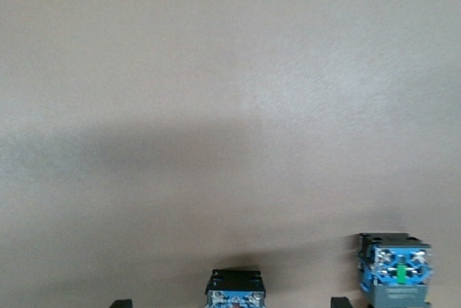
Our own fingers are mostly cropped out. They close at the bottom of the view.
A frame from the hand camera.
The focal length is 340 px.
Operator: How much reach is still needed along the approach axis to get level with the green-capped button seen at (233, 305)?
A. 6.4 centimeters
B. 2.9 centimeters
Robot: B.
